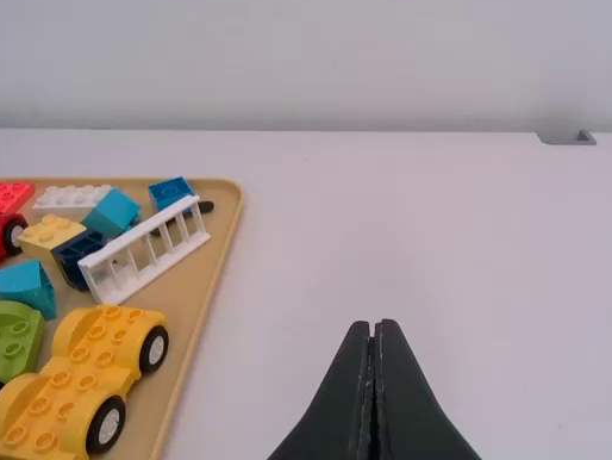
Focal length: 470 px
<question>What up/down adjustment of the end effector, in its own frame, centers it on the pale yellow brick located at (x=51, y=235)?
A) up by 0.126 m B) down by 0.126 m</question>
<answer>B</answer>
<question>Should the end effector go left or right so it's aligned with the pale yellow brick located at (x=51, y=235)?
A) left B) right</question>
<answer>A</answer>
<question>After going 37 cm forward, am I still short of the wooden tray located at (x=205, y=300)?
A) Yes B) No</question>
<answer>B</answer>
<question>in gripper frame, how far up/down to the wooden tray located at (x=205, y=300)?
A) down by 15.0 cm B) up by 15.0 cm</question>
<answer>A</answer>
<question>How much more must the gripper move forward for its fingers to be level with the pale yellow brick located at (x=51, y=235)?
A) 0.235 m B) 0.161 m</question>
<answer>A</answer>
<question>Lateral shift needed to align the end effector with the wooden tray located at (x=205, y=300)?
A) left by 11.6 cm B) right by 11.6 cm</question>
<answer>A</answer>
